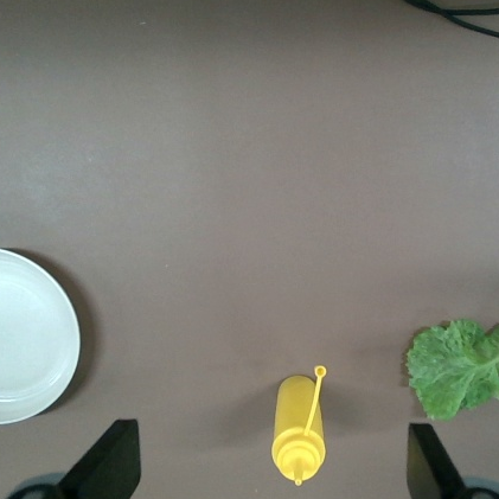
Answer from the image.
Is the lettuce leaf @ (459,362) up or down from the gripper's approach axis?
down
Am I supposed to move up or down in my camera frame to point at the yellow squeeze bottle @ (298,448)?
down
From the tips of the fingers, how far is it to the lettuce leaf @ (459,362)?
41.2 cm
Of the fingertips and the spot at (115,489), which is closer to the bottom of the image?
the spot at (115,489)
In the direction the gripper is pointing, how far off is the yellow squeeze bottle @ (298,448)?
22.2 cm
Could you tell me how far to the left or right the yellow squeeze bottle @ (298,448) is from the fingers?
right 0.4 cm
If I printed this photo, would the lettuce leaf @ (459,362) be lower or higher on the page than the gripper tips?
higher
